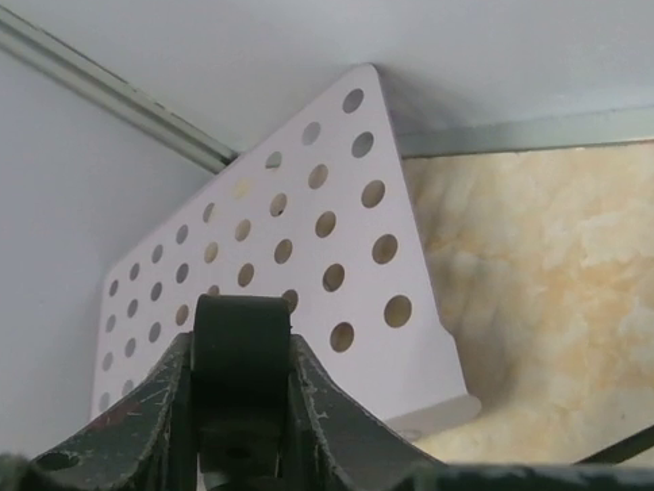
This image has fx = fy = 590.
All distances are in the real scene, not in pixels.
| distance from pixel (439,211) to pixel (215,451) | 31.6 cm. |
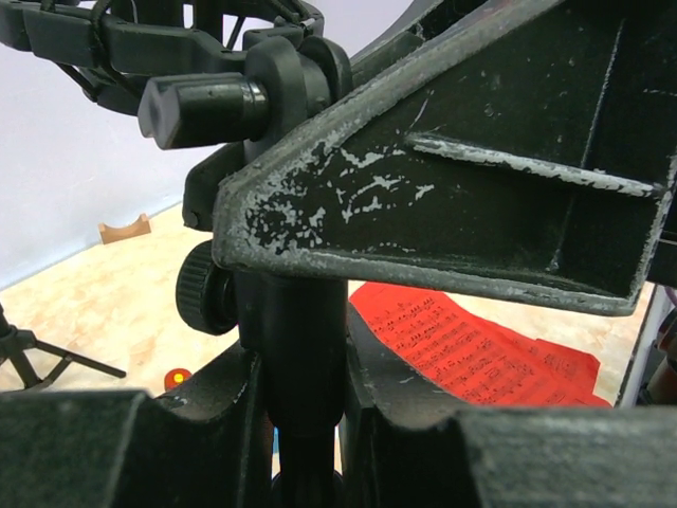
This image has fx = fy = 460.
| distance from pixel (593,292) to pixel (580,166) | 2.6 cm. |
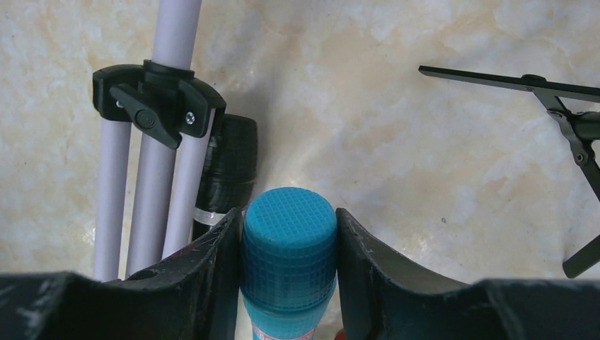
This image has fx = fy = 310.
| distance from pixel (407,179) to pixel (87,82) | 26.4 cm. |
